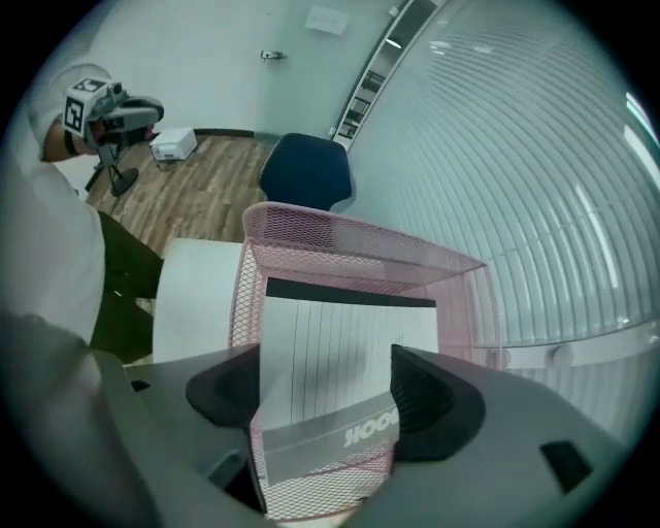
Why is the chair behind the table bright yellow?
The chair isn't yellow; it is dark blue.

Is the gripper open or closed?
The gripper is partly open, with its jaws on either side of a notebook.

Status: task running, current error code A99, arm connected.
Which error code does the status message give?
Error code A99

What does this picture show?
A gripper holds a white and grey notebook over a pink mesh basket on a white table, with a dark blue chair and a person holding another device in the background.

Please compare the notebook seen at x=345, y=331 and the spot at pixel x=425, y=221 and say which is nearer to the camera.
The notebook seen at x=345, y=331.

